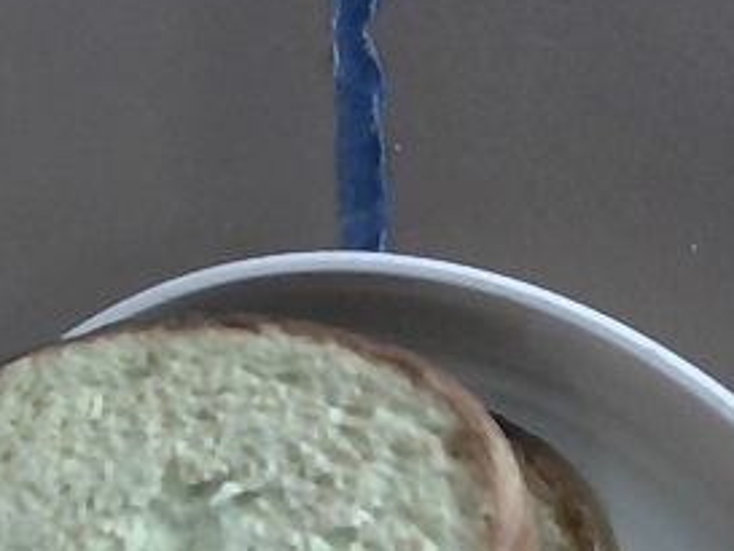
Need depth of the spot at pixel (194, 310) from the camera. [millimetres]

216 mm

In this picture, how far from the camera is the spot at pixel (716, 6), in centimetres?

20 cm

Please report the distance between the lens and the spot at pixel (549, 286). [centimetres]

21 cm

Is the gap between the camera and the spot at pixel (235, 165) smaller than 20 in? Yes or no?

yes

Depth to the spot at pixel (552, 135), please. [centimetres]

21 cm

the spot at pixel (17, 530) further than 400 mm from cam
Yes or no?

no

